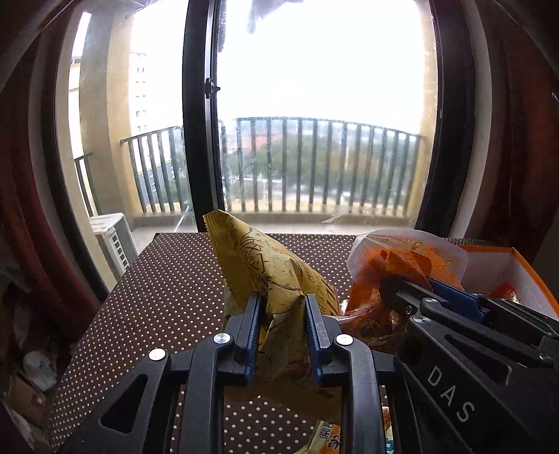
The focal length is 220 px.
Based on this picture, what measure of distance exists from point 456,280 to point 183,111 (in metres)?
0.630

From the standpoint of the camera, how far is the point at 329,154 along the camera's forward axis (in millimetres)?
593

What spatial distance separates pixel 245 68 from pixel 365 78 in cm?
34.0

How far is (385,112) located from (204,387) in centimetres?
71.0

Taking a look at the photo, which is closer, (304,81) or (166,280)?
(166,280)

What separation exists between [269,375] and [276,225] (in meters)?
0.646

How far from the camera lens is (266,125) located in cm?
54.5

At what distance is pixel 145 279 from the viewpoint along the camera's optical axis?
1.163 feet

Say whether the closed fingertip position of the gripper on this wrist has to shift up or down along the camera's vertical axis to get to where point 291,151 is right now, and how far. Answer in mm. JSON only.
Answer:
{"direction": "up", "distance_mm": 303}

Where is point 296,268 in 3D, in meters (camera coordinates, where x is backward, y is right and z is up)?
(-0.131, 0.009, -0.015)

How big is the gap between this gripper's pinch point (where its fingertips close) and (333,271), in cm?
27.6

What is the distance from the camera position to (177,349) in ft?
0.798

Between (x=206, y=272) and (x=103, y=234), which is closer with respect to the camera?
(x=206, y=272)

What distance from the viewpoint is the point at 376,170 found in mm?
614

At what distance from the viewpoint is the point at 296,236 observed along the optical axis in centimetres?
49.4

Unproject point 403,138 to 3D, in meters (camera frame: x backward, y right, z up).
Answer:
(-0.544, 0.385, 0.329)

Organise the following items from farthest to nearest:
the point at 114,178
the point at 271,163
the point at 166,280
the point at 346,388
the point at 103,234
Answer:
the point at 114,178, the point at 103,234, the point at 271,163, the point at 166,280, the point at 346,388

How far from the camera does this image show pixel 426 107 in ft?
1.535

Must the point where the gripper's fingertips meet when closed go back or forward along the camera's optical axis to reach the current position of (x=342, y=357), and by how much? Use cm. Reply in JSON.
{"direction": "back", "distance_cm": 5.8}

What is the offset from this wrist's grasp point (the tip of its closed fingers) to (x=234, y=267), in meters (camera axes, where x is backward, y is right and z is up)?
(-0.007, -0.030, 0.019)

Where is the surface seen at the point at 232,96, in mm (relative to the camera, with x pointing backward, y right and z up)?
(-490, -139, 409)

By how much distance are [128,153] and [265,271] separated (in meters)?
2.563

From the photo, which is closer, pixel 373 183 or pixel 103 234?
pixel 373 183

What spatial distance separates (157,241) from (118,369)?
337 mm

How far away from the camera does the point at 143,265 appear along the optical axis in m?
0.389

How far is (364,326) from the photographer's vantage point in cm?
13.3

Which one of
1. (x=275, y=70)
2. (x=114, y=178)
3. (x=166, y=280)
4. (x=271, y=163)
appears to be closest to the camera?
(x=166, y=280)
